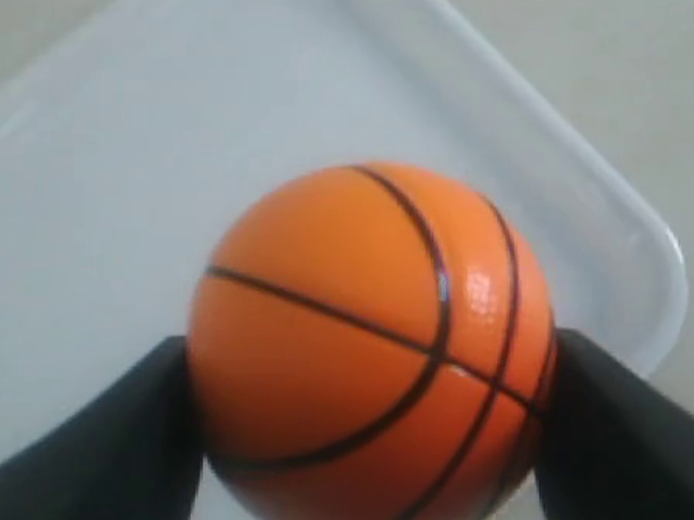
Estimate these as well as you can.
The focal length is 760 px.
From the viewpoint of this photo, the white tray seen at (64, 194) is 9.6 inches away.
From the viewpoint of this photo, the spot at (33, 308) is 9.4 inches away.
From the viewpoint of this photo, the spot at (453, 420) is 4.0 inches away.
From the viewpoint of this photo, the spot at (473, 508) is 4.3 inches away.
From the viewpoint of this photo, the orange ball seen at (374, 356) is 3.9 inches away.
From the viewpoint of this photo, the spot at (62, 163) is 9.7 inches away.
